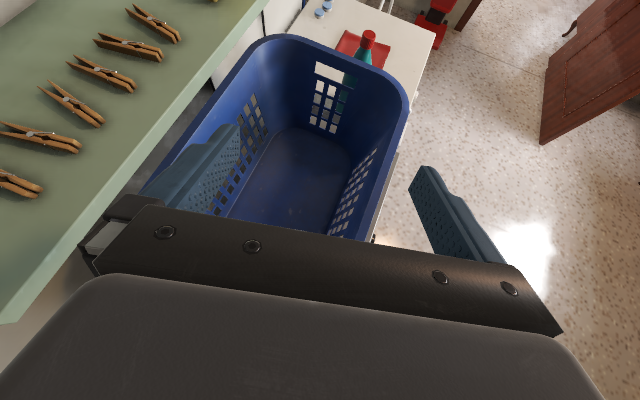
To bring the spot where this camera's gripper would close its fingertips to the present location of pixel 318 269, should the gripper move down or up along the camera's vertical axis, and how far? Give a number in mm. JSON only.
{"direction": "down", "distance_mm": 42}

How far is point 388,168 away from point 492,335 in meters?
0.446

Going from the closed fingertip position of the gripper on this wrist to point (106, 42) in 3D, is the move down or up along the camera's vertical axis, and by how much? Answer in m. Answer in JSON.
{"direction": "up", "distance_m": 0.152}

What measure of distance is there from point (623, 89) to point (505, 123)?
63.0 cm

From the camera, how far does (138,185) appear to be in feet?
1.854

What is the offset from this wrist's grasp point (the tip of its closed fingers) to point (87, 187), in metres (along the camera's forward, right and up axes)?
(0.077, -0.226, -0.013)

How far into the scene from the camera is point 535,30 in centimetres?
251.2

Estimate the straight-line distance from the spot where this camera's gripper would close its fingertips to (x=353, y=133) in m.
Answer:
0.609

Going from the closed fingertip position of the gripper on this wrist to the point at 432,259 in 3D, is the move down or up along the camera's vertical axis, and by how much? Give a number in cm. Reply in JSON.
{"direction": "down", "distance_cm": 4.2}

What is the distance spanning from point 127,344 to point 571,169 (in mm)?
2856

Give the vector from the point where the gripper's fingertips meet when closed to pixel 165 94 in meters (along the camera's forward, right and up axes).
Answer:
(0.119, -0.179, 0.093)

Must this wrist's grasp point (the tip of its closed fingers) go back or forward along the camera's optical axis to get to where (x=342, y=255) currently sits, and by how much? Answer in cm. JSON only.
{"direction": "back", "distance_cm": 8.7}

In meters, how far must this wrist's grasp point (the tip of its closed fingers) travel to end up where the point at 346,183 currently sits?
0.590

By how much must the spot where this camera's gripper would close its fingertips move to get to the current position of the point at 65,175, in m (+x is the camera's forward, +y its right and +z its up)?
(0.078, -0.248, -0.002)

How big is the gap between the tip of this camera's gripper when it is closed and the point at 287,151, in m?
0.637

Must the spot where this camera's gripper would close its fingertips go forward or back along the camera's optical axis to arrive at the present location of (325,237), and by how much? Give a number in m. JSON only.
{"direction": "back", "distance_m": 0.083}

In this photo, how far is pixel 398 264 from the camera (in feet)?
0.215

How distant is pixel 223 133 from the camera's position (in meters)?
0.126

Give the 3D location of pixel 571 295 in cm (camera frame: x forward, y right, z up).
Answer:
(161.9, 169.1, -64.2)

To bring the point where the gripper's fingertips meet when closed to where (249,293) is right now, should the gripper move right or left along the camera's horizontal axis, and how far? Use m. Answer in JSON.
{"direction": "left", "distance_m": 0.022}
